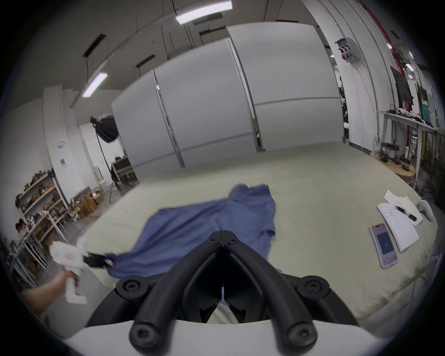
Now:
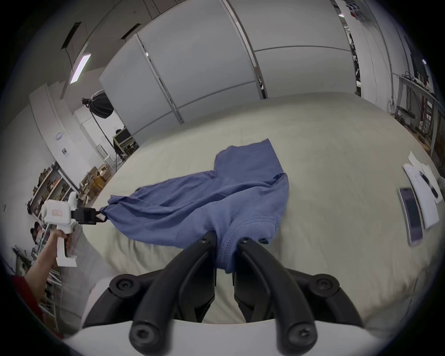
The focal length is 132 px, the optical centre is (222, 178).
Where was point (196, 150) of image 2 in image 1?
[198, 201]
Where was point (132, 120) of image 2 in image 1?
[135, 153]
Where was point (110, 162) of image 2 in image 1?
[104, 186]
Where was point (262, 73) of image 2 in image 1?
[259, 124]
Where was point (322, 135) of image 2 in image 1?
[311, 192]
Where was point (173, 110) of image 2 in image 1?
[176, 152]
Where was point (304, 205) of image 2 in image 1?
[291, 255]
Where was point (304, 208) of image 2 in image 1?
[292, 258]
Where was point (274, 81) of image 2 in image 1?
[270, 133]
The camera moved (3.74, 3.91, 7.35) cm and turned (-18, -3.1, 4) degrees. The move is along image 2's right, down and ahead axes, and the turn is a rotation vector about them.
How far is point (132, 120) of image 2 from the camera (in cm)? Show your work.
Match in image 1: (135, 153)
Lens distortion: too large to triangulate
Estimated depth ≈ 154.6 cm
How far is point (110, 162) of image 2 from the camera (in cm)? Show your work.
Match in image 1: (104, 186)
Lens distortion: too large to triangulate
Estimated depth ≈ 365.7 cm
